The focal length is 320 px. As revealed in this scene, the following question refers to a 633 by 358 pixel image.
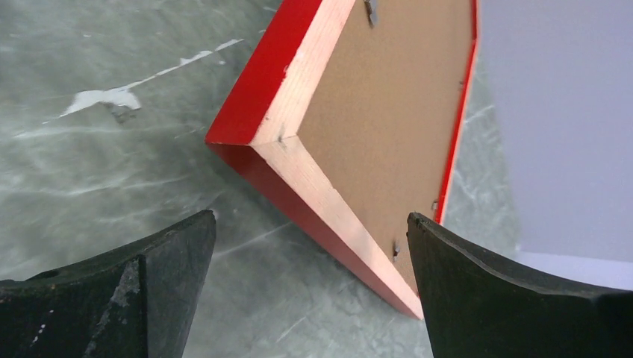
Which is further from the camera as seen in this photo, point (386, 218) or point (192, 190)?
point (386, 218)

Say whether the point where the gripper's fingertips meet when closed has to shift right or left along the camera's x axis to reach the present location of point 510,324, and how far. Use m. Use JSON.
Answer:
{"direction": "right", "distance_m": 0.044}

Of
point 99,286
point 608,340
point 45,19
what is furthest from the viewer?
point 45,19

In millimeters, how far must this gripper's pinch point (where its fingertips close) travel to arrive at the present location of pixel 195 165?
87

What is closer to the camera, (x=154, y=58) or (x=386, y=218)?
(x=154, y=58)

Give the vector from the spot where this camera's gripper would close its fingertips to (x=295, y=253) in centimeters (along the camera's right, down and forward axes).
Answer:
(-1.5, 3.9, 9.7)

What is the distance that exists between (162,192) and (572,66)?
62.9cm

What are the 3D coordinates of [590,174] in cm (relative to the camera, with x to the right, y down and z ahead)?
(49.7, -0.6, 59.3)

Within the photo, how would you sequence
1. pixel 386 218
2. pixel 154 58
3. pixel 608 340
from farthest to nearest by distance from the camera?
pixel 386 218 → pixel 154 58 → pixel 608 340

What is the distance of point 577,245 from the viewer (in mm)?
684

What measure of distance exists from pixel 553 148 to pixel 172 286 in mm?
703

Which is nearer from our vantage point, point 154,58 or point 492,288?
point 492,288

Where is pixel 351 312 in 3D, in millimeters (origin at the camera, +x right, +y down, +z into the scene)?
(26, 121, 291)

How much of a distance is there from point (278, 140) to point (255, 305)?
6.05 inches

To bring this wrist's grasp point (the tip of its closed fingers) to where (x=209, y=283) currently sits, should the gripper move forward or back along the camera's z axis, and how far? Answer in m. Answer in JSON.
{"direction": "forward", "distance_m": 0.047}

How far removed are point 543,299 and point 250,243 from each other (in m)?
0.19

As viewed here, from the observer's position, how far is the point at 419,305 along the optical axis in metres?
0.32

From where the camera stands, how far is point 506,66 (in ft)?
1.89

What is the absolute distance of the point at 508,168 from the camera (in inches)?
26.68

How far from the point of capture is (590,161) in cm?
58.0

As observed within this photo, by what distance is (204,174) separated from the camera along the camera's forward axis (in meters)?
0.20

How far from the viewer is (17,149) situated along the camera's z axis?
5.38 inches

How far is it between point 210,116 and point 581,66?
1.940 ft

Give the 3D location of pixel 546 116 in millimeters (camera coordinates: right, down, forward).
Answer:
(407, -110, 582)

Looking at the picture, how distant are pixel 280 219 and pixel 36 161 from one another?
140mm

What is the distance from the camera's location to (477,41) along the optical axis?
0.52 meters

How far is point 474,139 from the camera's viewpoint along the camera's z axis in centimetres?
54.0
